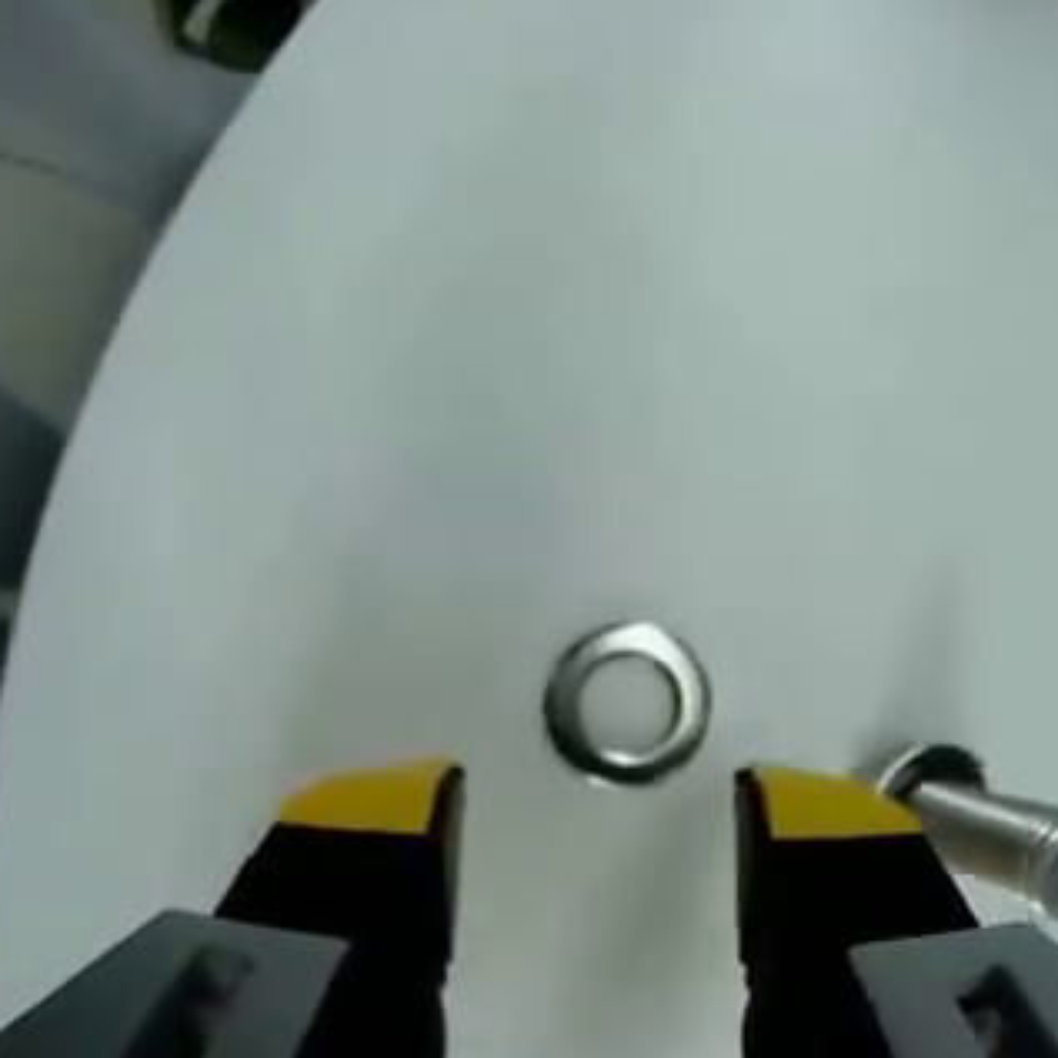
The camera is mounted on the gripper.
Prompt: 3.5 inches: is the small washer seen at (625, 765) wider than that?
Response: No

